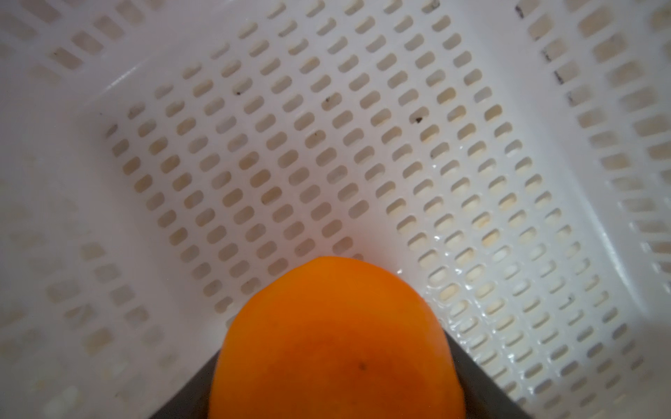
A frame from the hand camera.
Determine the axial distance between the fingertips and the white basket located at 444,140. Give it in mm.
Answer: 53 mm
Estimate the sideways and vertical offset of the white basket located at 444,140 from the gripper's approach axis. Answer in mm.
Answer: right: 51 mm, up: 63 mm
